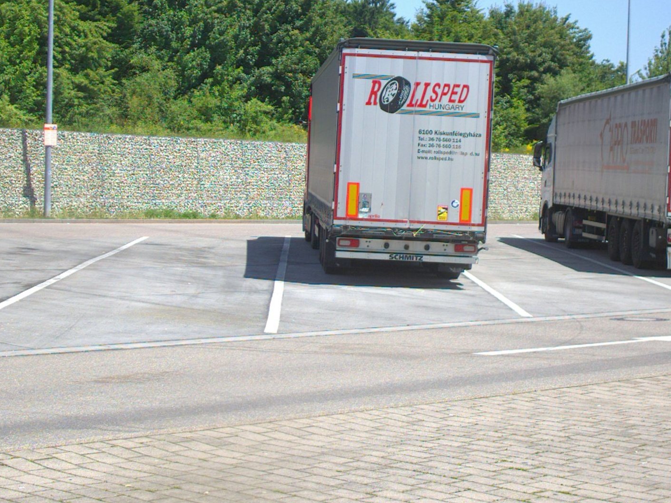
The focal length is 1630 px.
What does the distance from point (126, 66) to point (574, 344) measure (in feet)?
129

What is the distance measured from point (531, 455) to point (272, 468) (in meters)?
1.57

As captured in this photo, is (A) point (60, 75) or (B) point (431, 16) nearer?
(A) point (60, 75)

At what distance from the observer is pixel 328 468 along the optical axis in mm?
8541

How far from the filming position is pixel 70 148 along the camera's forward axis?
49040 mm

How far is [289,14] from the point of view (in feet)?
195

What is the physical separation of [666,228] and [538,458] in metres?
25.8

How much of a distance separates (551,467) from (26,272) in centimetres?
1847

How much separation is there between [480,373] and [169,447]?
5907mm

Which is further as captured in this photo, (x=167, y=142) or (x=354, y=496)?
(x=167, y=142)

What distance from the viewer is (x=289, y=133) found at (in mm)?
57249

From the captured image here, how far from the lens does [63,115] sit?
156 ft

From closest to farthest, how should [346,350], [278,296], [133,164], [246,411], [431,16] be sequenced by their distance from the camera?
[246,411] < [346,350] < [278,296] < [133,164] < [431,16]

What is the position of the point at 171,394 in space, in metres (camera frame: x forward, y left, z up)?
(12.59, 1.26, -1.09)

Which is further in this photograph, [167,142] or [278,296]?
[167,142]

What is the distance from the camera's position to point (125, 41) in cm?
5577

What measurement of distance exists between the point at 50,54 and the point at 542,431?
43532mm

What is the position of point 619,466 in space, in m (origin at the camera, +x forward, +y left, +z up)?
(8.90, -1.54, -1.15)

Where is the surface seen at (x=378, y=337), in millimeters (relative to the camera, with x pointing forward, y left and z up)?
(18653, -492, -978)

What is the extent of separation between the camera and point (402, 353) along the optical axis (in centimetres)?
1657

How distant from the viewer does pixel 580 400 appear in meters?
11.5

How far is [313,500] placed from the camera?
25.4 ft

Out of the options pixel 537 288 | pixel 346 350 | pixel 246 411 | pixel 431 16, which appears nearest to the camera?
pixel 246 411
